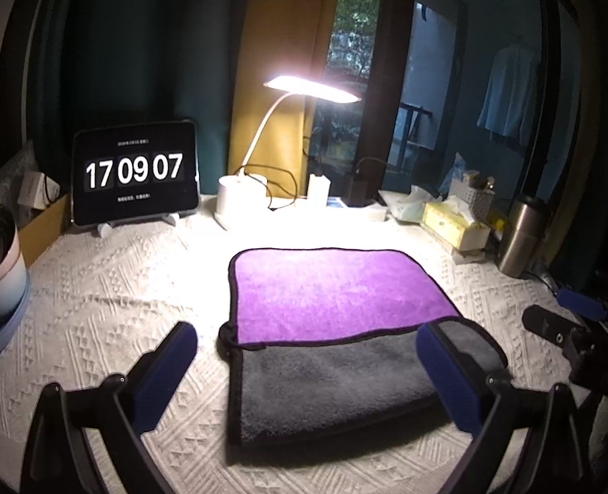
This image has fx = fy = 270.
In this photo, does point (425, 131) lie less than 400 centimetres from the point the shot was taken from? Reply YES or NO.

YES

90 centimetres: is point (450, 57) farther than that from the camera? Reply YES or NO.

YES

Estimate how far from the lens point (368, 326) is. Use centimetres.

28.8 centimetres

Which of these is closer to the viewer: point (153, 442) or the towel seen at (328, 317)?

point (153, 442)

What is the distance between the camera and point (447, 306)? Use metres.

0.332 metres

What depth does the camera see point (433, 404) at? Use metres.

0.203 metres

